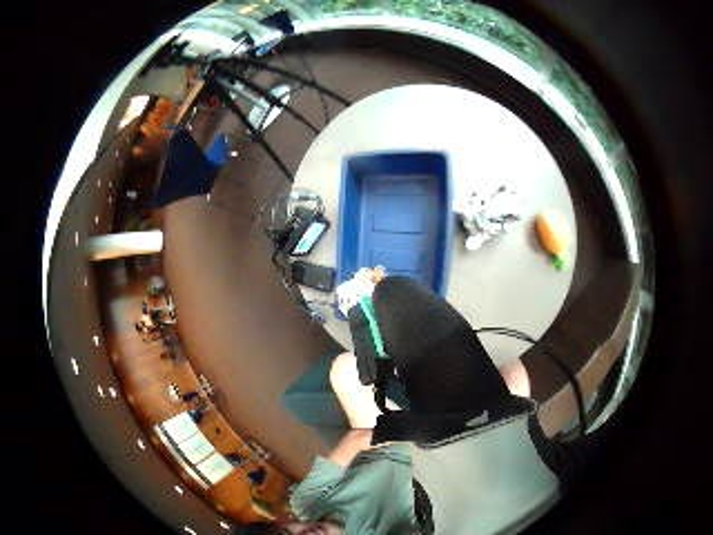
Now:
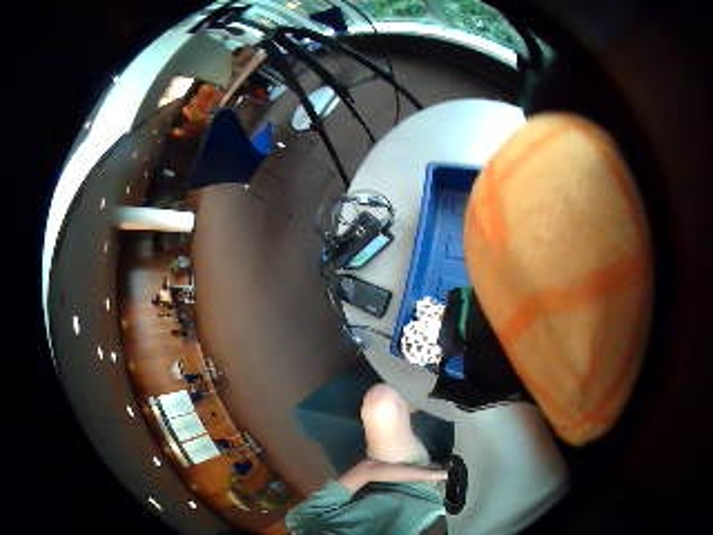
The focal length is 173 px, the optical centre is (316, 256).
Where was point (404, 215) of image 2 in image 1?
[335, 202]
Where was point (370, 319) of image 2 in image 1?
[322, 295]
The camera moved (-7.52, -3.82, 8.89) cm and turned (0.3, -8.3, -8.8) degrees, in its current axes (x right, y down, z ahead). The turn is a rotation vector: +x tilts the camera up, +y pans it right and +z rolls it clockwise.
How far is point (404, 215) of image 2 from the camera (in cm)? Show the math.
In image 1: (335, 202)
Lens distortion: too large to triangulate
Estimated depth ≈ 42.9 cm
